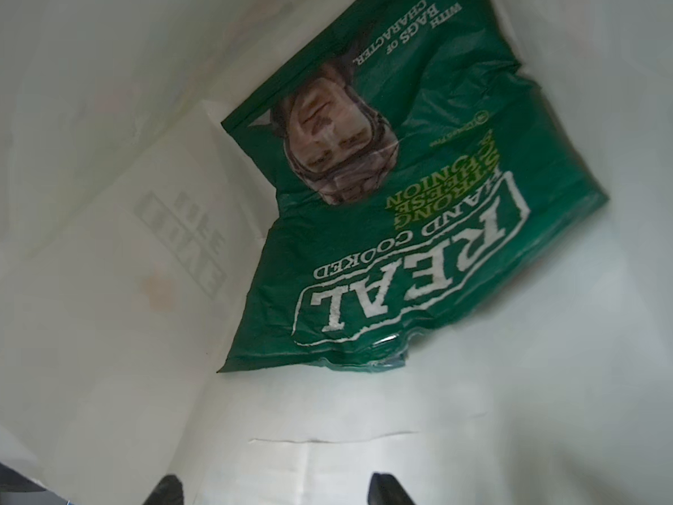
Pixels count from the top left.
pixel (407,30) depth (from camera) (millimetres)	228
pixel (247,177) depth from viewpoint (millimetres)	278
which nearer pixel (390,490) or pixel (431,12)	pixel (390,490)
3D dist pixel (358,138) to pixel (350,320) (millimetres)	116
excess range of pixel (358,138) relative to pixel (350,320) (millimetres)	57
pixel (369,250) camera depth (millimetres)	226
